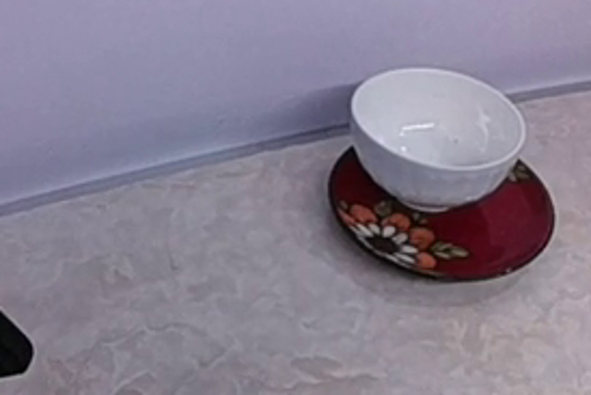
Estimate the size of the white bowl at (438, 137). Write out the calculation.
Real span ≈ 11.4 cm
Edges: (354, 140), (523, 140)
Span in the image = 523 − 354 = 169 px
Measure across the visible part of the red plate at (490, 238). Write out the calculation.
Real span ≈ 15.2 cm
Edges: (333, 209), (552, 226)
Span in the image = √((552 − 333)² + (226 − 209)²) = 220 px
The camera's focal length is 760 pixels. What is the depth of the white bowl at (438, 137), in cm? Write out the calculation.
Depth = focal length × real span ÷ span in the image = 760 × 11.4 ÷ 169 = 51.3 cm
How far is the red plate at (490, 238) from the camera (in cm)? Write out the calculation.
Depth = focal length × real span ÷ span in the image = 760 × 15.2 ÷ 220 = 52.5 cm
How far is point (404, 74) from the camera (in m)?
0.529
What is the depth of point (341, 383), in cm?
43.5
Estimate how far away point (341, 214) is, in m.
0.505
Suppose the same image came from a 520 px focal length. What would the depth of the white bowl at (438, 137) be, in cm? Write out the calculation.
Depth = focal length × real span ÷ span in the image = 520 × 11.4 ÷ 169 = 35.1 cm
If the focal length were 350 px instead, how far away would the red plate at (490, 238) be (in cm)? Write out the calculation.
Depth = focal length × real span ÷ span in the image = 350 × 15.2 ÷ 220 = 24.2 cm
